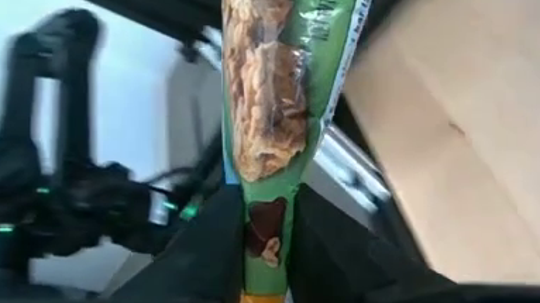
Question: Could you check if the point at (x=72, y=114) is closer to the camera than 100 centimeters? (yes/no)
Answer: Yes

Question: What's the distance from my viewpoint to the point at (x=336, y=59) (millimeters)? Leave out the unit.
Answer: 92

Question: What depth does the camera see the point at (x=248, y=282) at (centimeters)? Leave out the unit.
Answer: 9.5

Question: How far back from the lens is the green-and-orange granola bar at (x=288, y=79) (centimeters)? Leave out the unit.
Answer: 9.1

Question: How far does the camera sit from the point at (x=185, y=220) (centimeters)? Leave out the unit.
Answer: 45.6

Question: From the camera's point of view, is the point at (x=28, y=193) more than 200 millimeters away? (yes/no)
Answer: Yes

